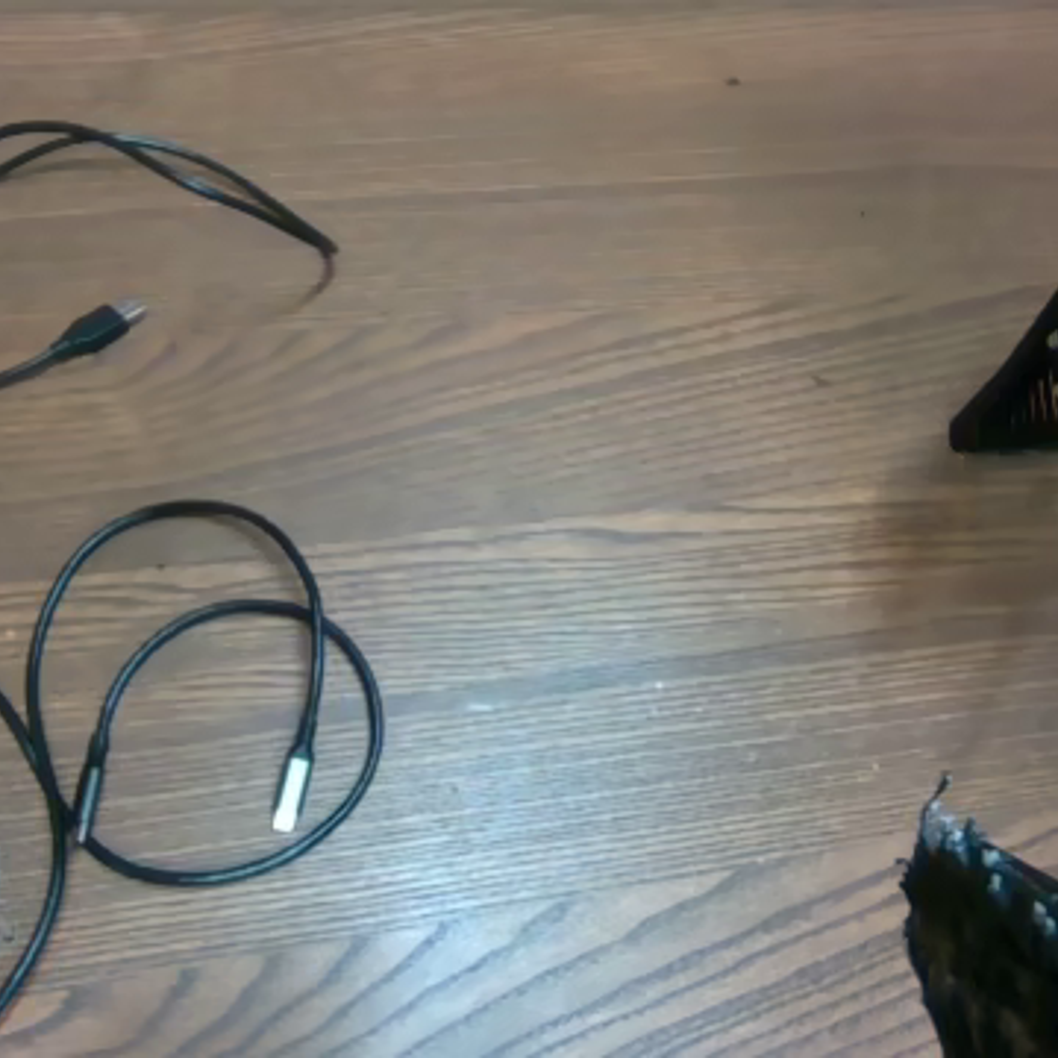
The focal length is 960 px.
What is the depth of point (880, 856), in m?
0.390
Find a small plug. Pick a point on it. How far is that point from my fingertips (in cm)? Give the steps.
Where the fingertips would meet: pixel (450, 868), depth ~ 9.5 cm
Small plug: pixel (110, 321), depth ~ 45.8 cm
Forward = object depth - fingertip depth = 45.8 - 9.5 = 36.3 cm
Right of the fingertips ~ -16.8 cm
Down from the fingertips ~ -13.4 cm
Distance = sqrt(forward**2 + right**2 + down**2) = sqrt(36.3**2 + (-16.8)**2 + (-13.4)**2) = 42.2 cm
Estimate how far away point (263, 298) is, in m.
0.486
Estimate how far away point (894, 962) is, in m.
0.372
